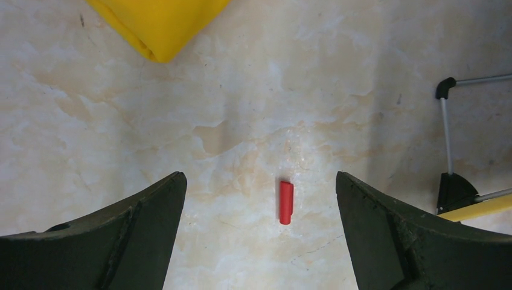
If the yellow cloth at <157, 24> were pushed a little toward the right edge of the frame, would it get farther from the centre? No
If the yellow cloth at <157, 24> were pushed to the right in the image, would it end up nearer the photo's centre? Yes
